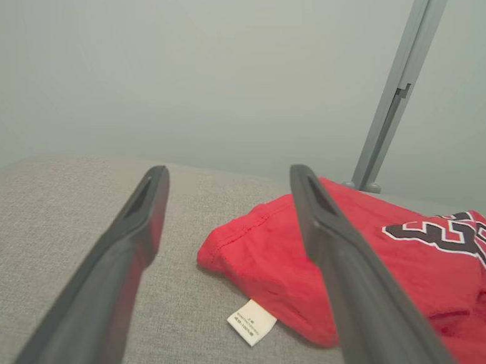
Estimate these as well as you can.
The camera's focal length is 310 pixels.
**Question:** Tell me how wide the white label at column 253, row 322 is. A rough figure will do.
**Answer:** 3cm

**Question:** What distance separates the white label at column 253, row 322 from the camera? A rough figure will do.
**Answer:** 23cm

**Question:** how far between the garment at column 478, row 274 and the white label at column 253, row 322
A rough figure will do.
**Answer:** 19cm

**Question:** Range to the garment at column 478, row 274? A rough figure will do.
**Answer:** 24cm

